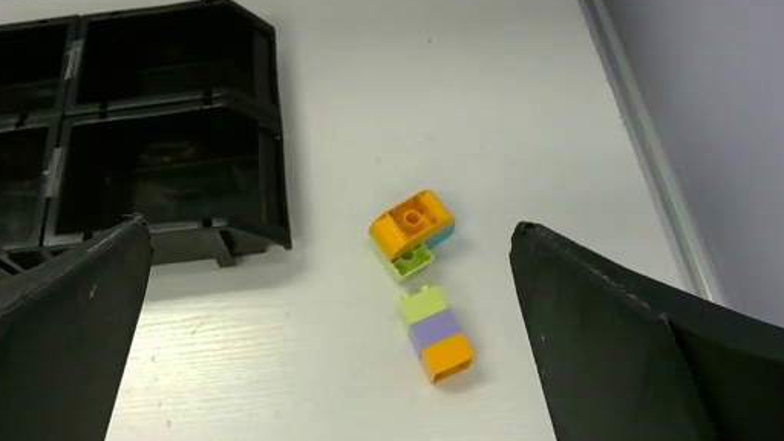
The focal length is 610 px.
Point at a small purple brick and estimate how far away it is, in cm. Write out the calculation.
Location: (443, 325)
Opposite edges: (412, 341), (455, 317)
Size in the image = √((455 - 412)² + (341 - 317)²) = 49 px
True size ≈ 3.5 cm
Depth = focal length × true size / size in the image = 610 × 3.5 / 49 = 43.6 cm
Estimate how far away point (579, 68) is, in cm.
58.8
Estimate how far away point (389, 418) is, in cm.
43.2
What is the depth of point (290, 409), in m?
0.440
